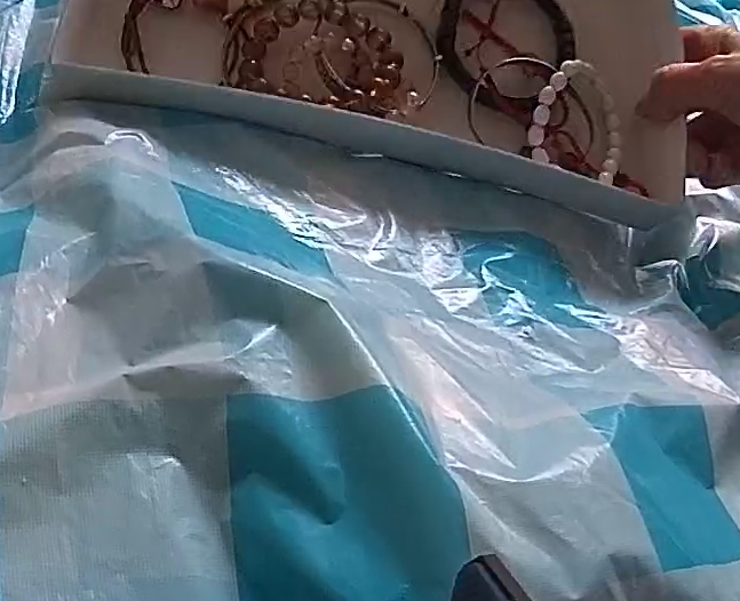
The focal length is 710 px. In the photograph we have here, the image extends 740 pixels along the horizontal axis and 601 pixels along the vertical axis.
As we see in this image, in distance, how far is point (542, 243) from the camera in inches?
12.01

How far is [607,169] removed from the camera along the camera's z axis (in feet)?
1.039

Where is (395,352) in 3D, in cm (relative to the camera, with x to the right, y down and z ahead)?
(0.7, 1.4, 19.2)

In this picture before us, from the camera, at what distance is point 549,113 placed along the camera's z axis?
0.321m

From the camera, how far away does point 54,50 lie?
0.853ft

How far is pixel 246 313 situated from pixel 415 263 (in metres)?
0.097

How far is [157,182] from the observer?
0.773 ft

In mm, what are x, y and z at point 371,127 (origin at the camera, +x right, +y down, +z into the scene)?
(3, -71, 287)

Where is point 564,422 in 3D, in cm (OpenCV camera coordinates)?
(5.7, 3.3, 19.7)

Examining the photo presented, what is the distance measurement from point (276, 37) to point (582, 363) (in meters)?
0.197

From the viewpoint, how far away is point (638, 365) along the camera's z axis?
243 millimetres

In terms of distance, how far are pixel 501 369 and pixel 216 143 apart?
0.488 feet

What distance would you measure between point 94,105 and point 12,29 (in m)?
0.082

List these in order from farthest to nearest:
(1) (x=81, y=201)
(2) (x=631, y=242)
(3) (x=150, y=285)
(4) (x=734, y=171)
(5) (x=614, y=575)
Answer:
1. (2) (x=631, y=242)
2. (4) (x=734, y=171)
3. (1) (x=81, y=201)
4. (3) (x=150, y=285)
5. (5) (x=614, y=575)

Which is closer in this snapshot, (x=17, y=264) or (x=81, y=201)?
(x=17, y=264)

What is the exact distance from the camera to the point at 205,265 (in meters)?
0.188

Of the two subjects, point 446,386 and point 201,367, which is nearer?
point 201,367

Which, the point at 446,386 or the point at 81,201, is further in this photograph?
the point at 81,201

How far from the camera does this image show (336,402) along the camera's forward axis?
6.73 inches

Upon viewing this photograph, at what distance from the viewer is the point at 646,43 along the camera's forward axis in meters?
0.329

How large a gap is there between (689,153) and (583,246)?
0.233 feet

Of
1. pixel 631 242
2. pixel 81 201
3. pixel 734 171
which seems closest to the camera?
pixel 81 201
